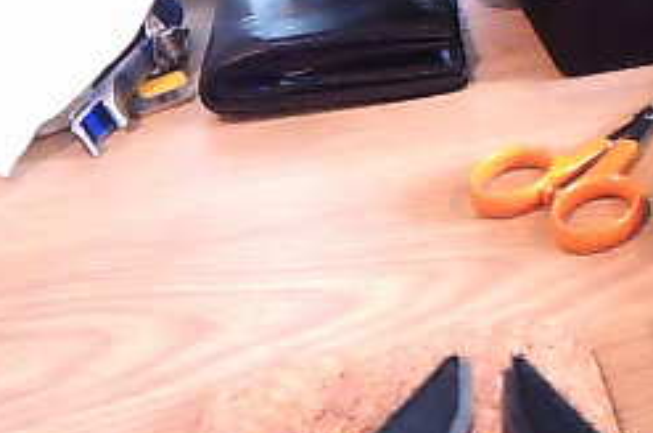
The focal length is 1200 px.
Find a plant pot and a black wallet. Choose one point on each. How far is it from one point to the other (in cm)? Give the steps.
Plant pot: pixel (604, 17), depth: about 41.2 cm
Black wallet: pixel (339, 27), depth: about 42.4 cm
Difference in the image plane: about 9.2 cm
Depth difference = 42.4 - 41.2 = 1.2 cm
Total distance = sqrt(difference in the image plane^2 + depth difference^2) = sqrt(9.2^2 + 1.2^2) = 9.3 cm
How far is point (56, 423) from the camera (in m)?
0.31
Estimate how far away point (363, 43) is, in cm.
42.1
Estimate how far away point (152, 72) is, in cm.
45.4
